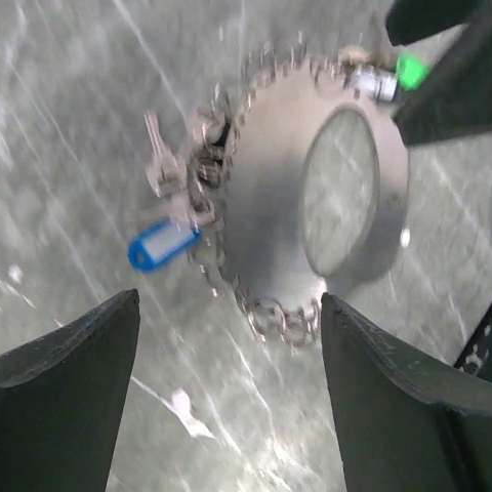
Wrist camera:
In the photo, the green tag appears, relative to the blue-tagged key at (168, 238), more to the right.
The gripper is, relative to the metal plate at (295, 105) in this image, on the left.
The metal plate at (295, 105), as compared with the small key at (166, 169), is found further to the right in the image.
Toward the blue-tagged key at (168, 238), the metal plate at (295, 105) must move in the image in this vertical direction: down.
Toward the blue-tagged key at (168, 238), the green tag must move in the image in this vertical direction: down.
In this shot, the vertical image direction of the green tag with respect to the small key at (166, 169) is up.
